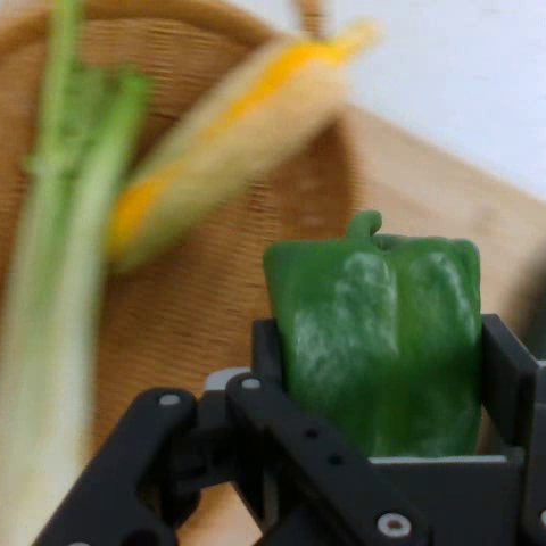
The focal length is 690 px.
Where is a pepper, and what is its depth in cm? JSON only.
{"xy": [378, 341], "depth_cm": 16.9}
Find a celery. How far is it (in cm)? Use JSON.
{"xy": [54, 307], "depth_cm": 39.3}
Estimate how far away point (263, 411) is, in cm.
13.1
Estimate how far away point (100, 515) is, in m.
0.102
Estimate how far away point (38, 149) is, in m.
0.422
